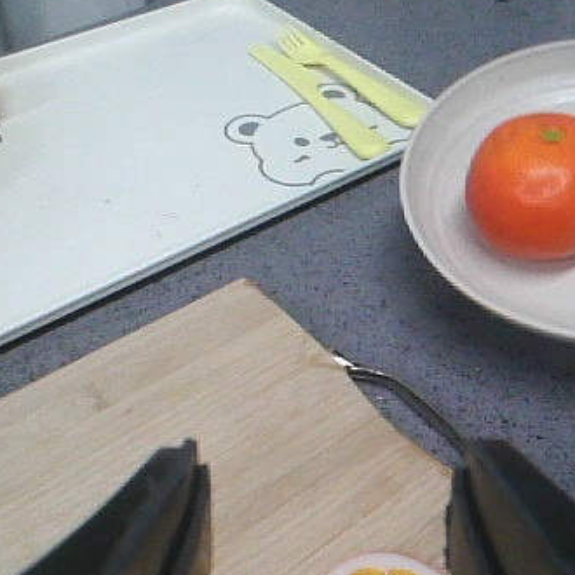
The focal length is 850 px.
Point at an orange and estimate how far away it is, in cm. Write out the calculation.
Position in the image: (544, 185)
Edges: (546, 114), (546, 260)
Size in the image = 260 - 114 = 146 px
Real size ≈ 7.1 cm
Depth = focal length × real size / size in the image = 850 × 7.1 / 146 = 41.3 cm
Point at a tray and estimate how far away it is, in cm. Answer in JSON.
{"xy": [121, 164], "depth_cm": 53.6}
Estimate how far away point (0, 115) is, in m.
0.578
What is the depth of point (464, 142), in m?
0.461
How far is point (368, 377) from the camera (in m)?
0.405
